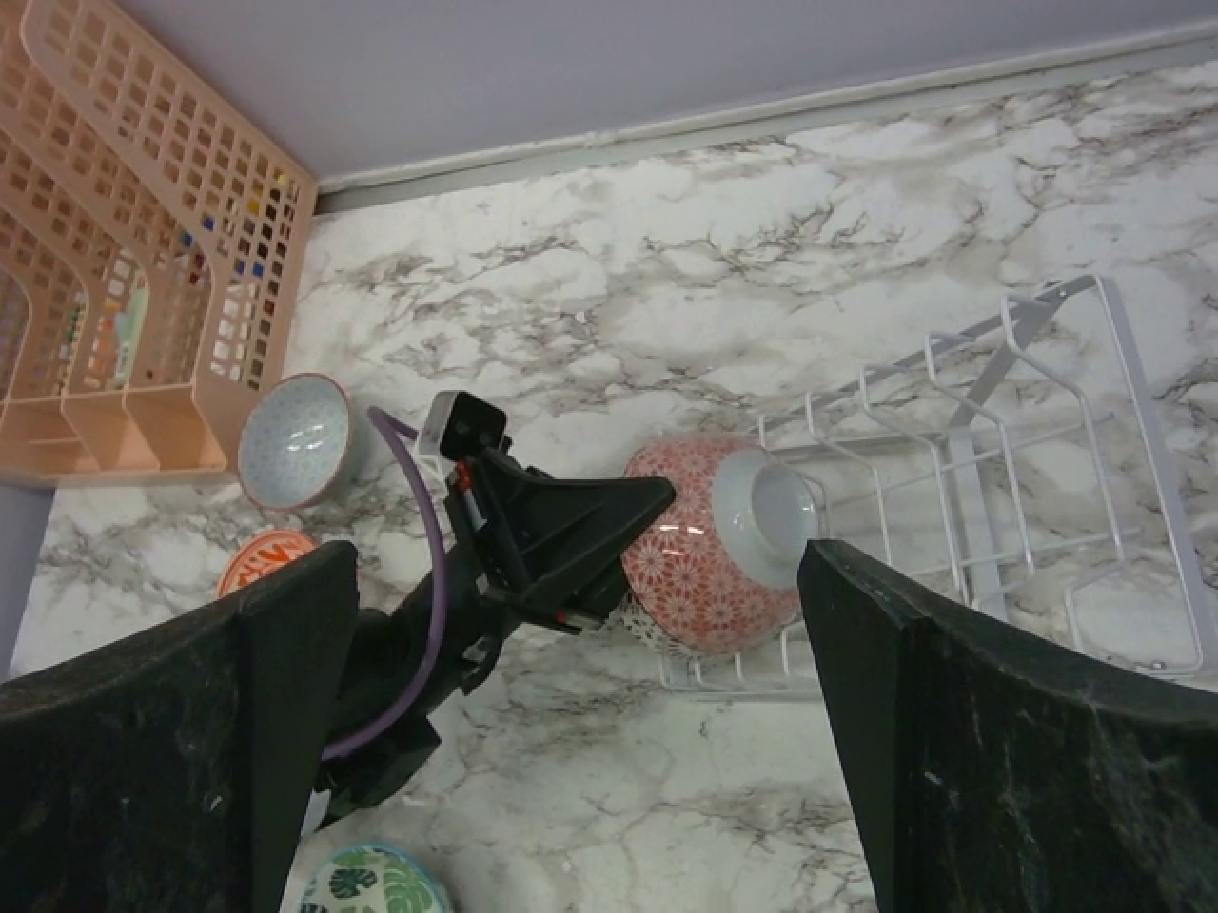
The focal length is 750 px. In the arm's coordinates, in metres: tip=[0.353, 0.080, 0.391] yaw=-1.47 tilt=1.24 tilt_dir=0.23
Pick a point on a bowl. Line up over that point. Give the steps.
Bowl: pixel (708, 552)
Where the gripper would land: (773, 650)
Gap right in the image ~ -0.017 m
Gap up in the image ~ 0.039 m
Image right, in the arm's axes = (cos(yaw), sin(yaw)) = (cos(-1.47), sin(-1.47)) = (0.101, -0.995)
Image up, in the arm's axes = (-sin(yaw), cos(yaw)) = (0.995, 0.101)
Move = gap right * image right + gap up * image up = -0.017 * (0.101, -0.995) + 0.039 * (0.995, 0.101) = (0.037, 0.021) m
Target = tip + move = (0.353, 0.080) + (0.037, 0.021) = (0.390, 0.101) m
Distance to move = sqrt(0.037**2 + 0.021**2) = 0.043 m
Lined up to begin with (within 0.02 m)? 0.043 >= 0.02, so no
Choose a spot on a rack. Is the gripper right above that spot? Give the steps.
Rack: pixel (990, 438)
Where the gripper would land: (773, 650)
Gap right in the image ~ 0.132 m
Gap up in the image ~ 0.135 m
Image right, in the arm's axes = (cos(yaw), sin(yaw)) = (cos(-1.47), sin(-1.47)) = (0.101, -0.995)
Image up, in the arm's axes = (-sin(yaw), cos(yaw)) = (0.995, 0.101)
Move = gap right * image right + gap up * image up = 0.132 * (0.101, -0.995) + 0.135 * (0.995, 0.101) = (0.148, -0.118) m
Target = tip + move = (0.353, 0.080) + (0.148, -0.118) = (0.501, -0.038) m
Distance to move = sqrt(0.148**2 + (-0.118)**2) = 0.189 m
Lined up (within 0.02 m)? 0.189 >= 0.02, so no
